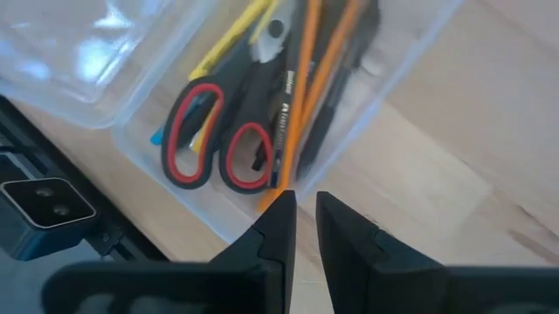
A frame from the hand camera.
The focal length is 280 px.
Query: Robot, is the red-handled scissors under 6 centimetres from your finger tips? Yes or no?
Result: No.
